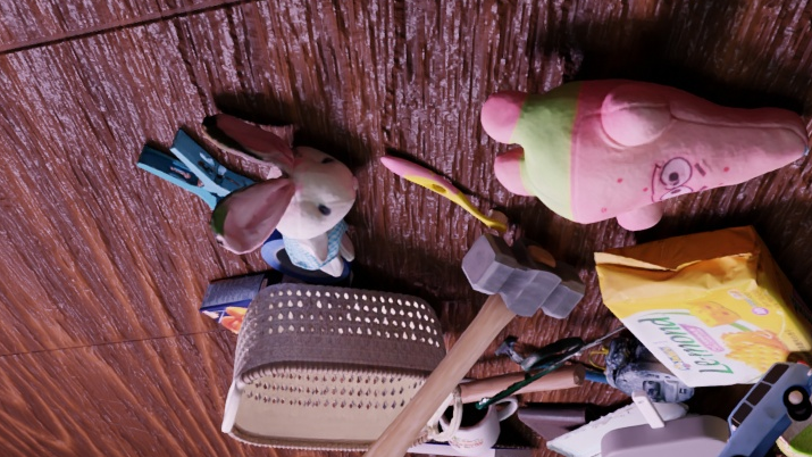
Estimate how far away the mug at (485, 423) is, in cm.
137.7
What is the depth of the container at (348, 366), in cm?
113.2
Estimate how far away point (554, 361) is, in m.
1.077
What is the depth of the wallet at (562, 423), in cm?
142.1
